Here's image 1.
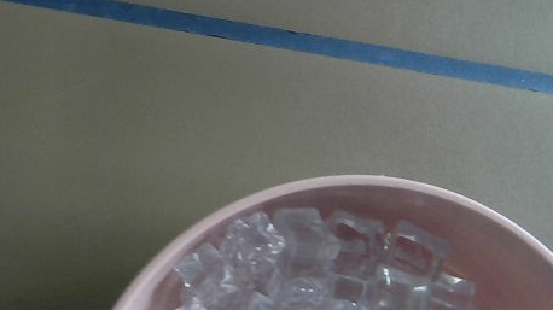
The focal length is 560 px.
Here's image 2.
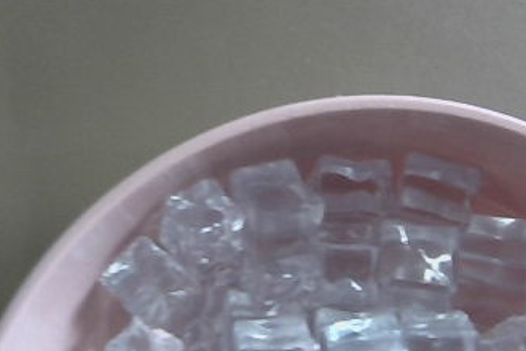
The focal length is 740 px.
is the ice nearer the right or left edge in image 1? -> Right.
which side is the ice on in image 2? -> Left.
